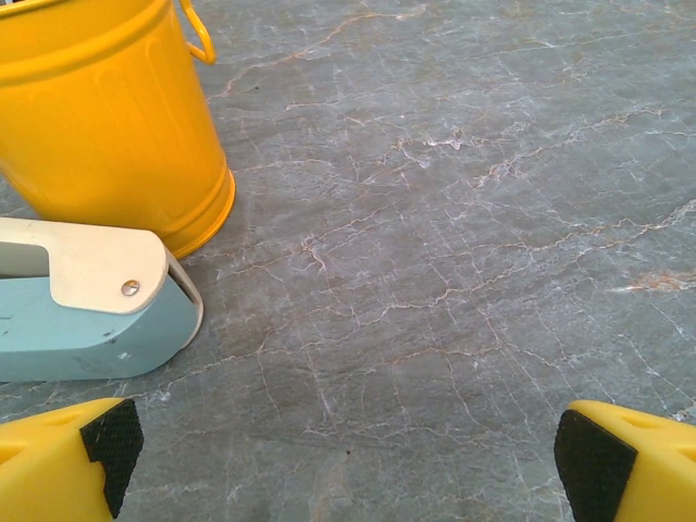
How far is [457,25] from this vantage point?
0.33 metres

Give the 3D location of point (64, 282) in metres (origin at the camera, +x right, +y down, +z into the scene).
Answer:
(-0.100, 0.007, 0.153)

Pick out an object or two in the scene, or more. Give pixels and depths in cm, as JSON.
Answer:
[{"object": "yellow bucket", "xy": [98, 109], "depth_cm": 14.3}, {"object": "teal tape dispenser", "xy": [76, 315], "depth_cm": 14.7}]

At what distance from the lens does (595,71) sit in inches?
11.22

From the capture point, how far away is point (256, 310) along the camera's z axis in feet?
0.62

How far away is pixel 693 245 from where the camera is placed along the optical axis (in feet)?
0.64

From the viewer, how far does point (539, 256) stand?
0.20 m

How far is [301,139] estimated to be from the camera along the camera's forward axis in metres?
0.26

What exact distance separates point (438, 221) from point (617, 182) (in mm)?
99

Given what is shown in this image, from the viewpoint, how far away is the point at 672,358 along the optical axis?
0.16m

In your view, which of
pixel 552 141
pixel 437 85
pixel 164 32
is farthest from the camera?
pixel 437 85

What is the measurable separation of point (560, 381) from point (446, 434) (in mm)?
49

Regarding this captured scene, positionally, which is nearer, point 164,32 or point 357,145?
point 164,32

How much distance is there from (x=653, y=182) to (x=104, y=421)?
0.853ft

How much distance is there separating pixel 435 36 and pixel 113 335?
0.31 m

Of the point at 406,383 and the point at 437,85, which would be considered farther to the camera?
the point at 437,85

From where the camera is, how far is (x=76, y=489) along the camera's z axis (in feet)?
0.25

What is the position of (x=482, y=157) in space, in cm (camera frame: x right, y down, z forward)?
(7.8, -5.9, 23.9)
